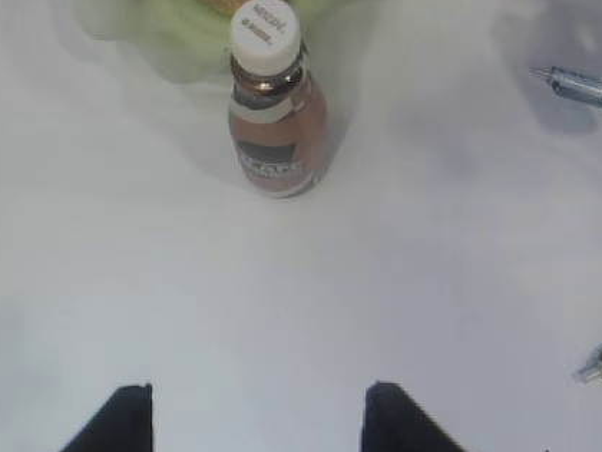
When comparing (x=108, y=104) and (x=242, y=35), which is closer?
(x=242, y=35)

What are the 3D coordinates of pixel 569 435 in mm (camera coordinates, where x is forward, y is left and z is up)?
(421, -155, -121)

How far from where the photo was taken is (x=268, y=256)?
457mm

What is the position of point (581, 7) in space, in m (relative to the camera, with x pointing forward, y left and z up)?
(0.494, -0.185, 0.144)

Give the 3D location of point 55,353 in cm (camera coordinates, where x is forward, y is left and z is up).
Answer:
(44.6, 16.0, -8.3)

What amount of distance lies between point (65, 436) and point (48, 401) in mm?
26

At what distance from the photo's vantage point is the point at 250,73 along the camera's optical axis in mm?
331

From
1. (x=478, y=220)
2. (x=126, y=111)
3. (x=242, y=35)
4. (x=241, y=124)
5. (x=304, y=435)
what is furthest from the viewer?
(x=126, y=111)

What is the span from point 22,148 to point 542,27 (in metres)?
0.36

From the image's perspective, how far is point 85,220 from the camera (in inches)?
18.52

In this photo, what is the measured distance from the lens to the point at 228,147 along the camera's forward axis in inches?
18.87

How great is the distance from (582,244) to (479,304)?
0.240ft

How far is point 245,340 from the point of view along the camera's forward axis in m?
0.44

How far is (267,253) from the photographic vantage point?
0.46 metres

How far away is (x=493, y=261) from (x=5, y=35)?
0.38 m

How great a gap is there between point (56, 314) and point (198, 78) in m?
0.18

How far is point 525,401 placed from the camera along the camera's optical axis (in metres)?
0.43

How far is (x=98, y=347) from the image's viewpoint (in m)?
0.45

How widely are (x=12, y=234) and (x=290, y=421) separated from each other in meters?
0.23

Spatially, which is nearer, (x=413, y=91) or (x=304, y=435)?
(x=304, y=435)

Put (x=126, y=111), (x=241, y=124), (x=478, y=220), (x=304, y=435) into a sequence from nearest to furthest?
1. (x=241, y=124)
2. (x=304, y=435)
3. (x=478, y=220)
4. (x=126, y=111)

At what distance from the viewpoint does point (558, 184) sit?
462 mm

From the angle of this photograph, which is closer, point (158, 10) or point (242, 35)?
point (242, 35)
